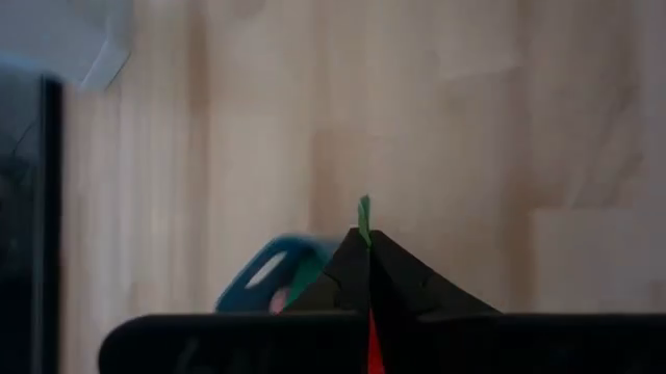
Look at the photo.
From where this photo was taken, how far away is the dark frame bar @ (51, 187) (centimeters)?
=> It's 43.1 centimeters away.
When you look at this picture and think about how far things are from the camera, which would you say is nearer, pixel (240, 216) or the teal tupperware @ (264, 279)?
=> Closer: the teal tupperware @ (264, 279)
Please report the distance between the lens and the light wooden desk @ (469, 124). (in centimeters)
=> Approximately 19.6 centimeters.
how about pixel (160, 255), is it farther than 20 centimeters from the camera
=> Yes
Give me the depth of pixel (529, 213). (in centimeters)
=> 18.1 centimeters, roughly.
